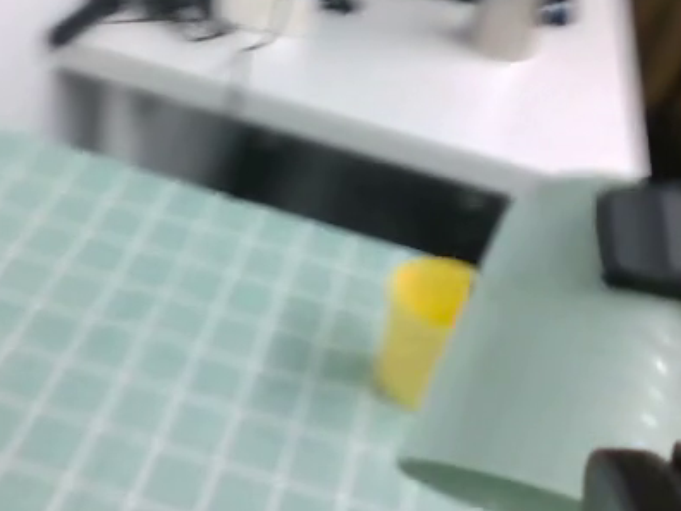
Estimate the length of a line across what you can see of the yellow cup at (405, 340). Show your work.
True span ≈ 9.9 cm
Opposite edges: (383, 391), (442, 257)
Apparent span = √((442 − 383)² + (391 − 257)²) = 146 px
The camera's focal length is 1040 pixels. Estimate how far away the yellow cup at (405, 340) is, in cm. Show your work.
Distance from the camera = focal length × true span ÷ apparent span = 1040 × 9.9 ÷ 146 = 70.5 cm
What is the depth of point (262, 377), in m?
0.70
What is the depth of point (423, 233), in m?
2.10
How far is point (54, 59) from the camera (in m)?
1.05
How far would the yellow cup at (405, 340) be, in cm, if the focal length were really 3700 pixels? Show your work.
Distance from the camera = focal length × true span ÷ apparent span = 3700 × 9.9 ÷ 146 = 250.9 cm
